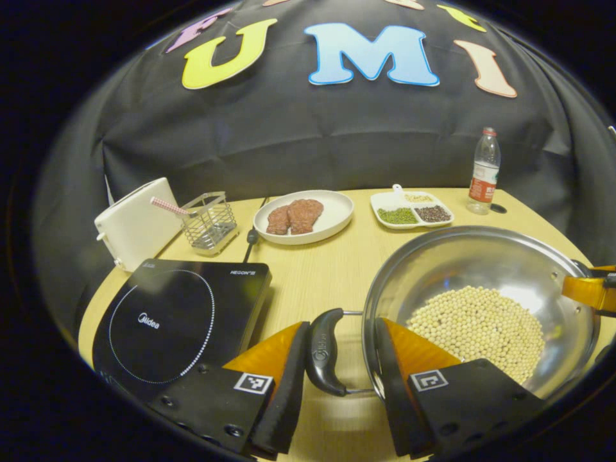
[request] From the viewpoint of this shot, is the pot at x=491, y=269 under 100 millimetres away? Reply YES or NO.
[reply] NO.
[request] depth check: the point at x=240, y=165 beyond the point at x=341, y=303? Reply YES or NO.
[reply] YES.
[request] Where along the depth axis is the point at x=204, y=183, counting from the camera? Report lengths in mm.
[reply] 613
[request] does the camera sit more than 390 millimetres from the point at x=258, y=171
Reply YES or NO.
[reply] YES.
